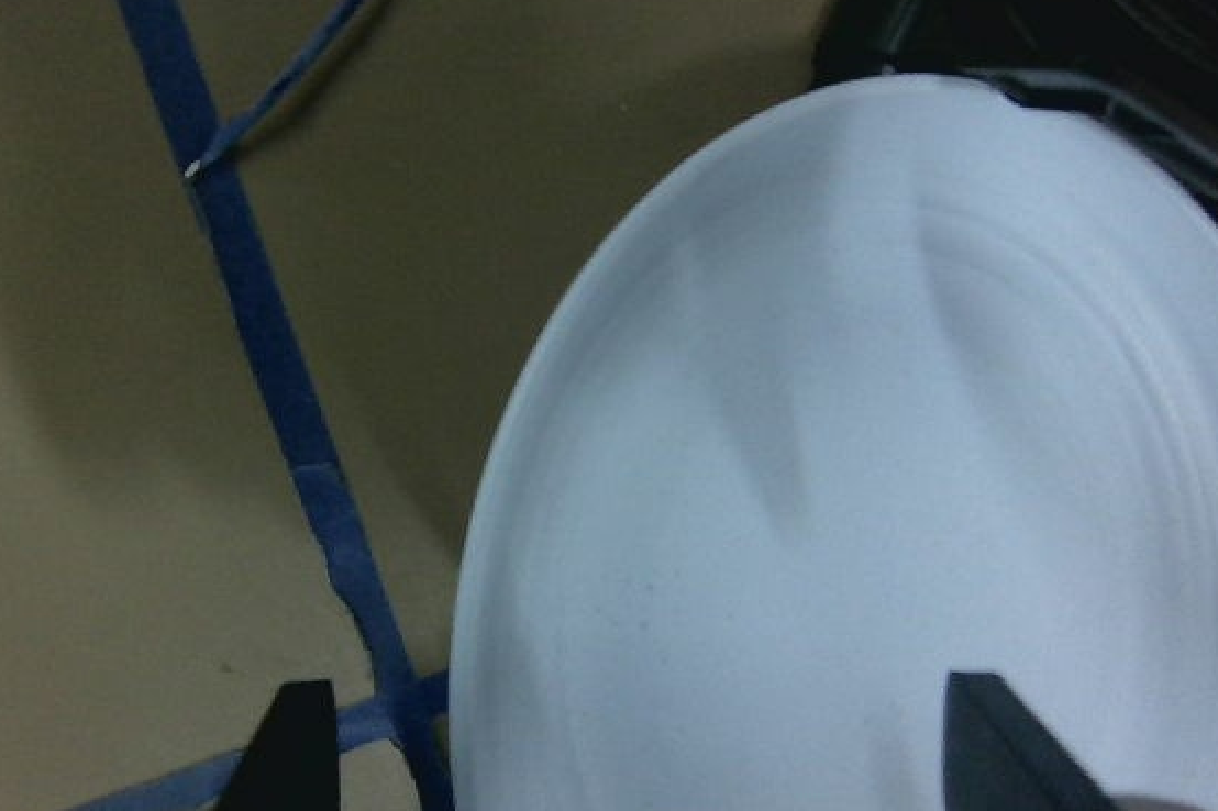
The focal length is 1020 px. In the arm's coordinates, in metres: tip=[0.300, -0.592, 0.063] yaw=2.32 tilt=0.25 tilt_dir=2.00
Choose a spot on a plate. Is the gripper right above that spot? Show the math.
Plate: at (882, 414)
Where the gripper would land: (580, 616)
Gap right in the picture ≈ 0.068 m
Gap up in the picture ≈ 0.030 m
Picture right, in the arm's axes = (cos(yaw), sin(yaw)) = (cos(2.32), sin(2.32)) = (-0.681, 0.732)
Picture up, in the arm's axes = (-sin(yaw), cos(yaw)) = (-0.732, -0.681)
Move = gap right × picture right + gap up × picture up = 0.068 × (-0.681, 0.732) + 0.030 × (-0.732, -0.681) = (-0.068, 0.029) m
Target = tip + move = (0.300, -0.592) + (-0.068, 0.029) = (0.232, -0.563) m
Distance to move = √((-0.068)² + 0.029²) = 0.074 m
Lined up (within 0.02 m)? 0.074 ≥ 0.02, so no
